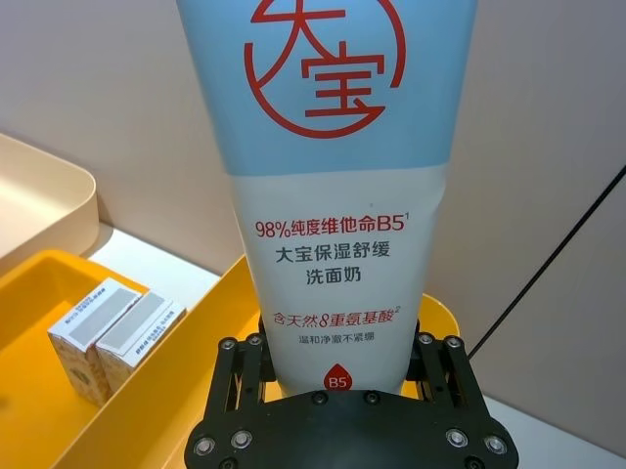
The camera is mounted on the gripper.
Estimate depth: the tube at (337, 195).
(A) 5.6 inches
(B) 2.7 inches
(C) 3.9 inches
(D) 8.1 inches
C
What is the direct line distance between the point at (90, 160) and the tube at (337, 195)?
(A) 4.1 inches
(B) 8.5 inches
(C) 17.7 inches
C
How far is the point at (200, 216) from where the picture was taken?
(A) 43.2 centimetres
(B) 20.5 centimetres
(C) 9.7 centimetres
A
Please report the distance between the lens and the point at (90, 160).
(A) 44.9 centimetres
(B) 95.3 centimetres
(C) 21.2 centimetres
A
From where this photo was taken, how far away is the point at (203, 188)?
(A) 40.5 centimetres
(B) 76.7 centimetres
A
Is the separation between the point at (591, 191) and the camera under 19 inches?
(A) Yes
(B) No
A
